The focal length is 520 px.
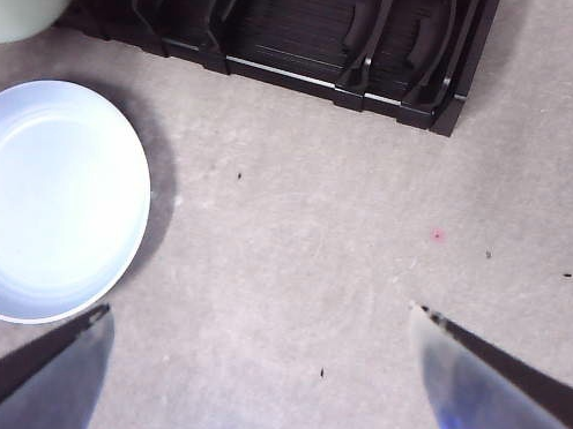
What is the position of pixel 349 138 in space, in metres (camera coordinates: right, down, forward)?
(0.049, -0.059, 0.408)

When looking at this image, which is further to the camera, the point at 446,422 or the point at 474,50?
the point at 474,50

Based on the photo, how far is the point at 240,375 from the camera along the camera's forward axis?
400 mm

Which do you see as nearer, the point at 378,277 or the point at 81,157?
the point at 378,277

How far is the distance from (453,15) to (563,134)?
0.381 ft

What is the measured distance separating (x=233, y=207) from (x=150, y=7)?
0.165m

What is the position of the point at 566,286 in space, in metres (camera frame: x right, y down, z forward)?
(0.194, 0.050, 0.369)

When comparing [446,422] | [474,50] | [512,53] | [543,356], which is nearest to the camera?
[446,422]

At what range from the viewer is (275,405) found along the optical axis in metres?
0.393

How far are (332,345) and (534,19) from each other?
286 mm

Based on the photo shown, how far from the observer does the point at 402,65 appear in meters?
0.398

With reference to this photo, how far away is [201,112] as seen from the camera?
0.431m

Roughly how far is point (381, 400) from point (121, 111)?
314mm

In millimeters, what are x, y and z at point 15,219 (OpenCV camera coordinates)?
(-235, 5, 448)

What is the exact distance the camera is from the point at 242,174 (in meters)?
0.419

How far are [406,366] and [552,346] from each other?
0.100m

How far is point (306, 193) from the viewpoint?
16.07 inches

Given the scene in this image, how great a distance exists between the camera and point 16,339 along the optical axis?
435 mm

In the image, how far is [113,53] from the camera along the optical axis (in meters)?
0.451

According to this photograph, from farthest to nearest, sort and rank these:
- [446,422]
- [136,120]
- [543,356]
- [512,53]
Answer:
[136,120] > [512,53] > [543,356] > [446,422]

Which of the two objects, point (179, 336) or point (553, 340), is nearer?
point (553, 340)

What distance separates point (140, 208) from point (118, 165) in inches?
1.70

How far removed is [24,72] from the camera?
464 millimetres
